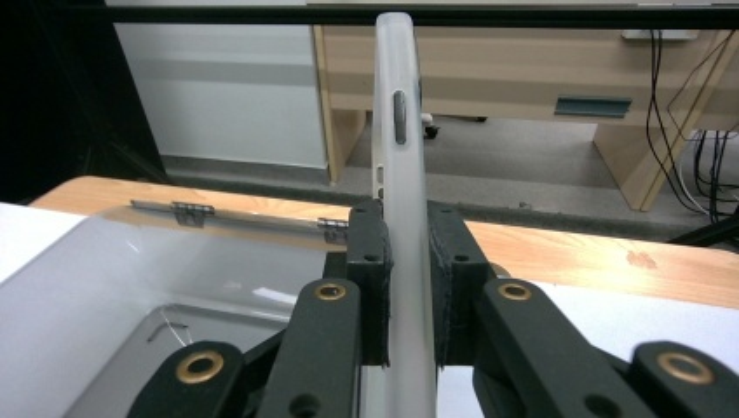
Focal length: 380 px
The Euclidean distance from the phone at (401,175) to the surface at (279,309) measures 0.25 m.
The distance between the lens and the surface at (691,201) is 1.39 m.
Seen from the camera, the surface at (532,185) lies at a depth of 1.56 m.
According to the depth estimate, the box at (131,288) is 0.28 m from the camera.
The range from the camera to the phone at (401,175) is 0.08 m.
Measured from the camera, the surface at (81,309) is 0.24 m away.
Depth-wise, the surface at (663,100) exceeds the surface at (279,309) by 0.86 m.
